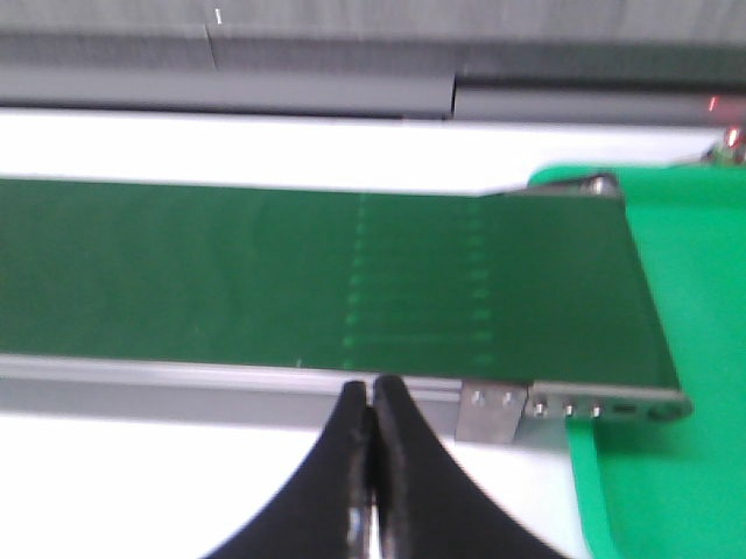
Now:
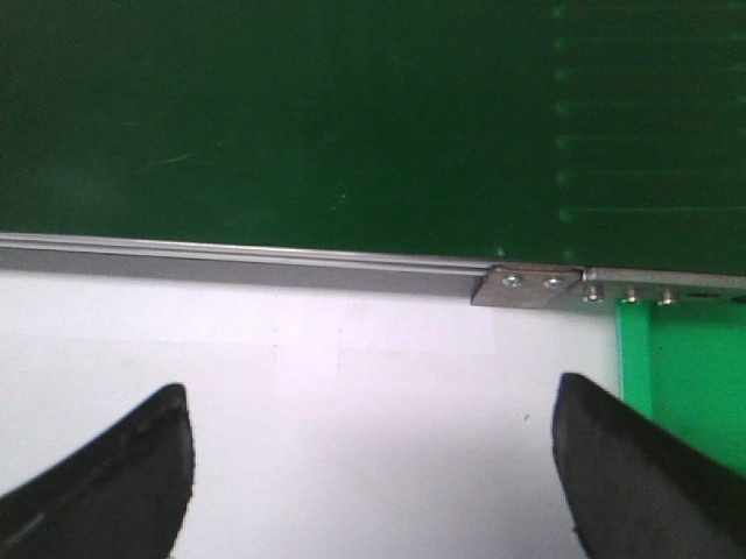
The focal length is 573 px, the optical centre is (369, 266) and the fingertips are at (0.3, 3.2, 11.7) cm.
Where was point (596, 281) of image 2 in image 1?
[540, 396]
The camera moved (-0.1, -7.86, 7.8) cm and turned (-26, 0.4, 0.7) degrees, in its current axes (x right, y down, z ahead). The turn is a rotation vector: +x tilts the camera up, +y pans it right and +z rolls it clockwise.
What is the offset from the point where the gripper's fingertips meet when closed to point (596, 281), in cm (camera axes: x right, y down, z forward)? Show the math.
Same point in image 1: (540, 396)
Lens distortion: small
Without the rotation = (540, 396) rotated by (26, -0.4, -0.7) degrees = (536, 129)
Shift in y = 129 - 281 = -152 px
Pixels from centre = 129 - 266 = -137 px
Depth = (focal length × move down - pixels from centre × move ahead) / shift = (573 × (-7.86) - (-137) × 7.8) / (-152) = (-4503.78 - (-1068.6)) / (-152) = -3435.18 / (-152) = 22.6 cm
Right of the camera = (x - centre x) × depth / focal length = (596 - 369) × 22.6 / 573 = 9.0 cm
Down from the camera = (y - centre y) × depth / focal length = (281 - 266) × 22.6 / 573 = 0.6 cm
From the fingertips = (right, down, depth) - fingertips = (9.0, 0.6, 22.6) - (0.3, 3.2, 11.7) = (8.7, -2.6, 10.9) cm
Between the fingers? no
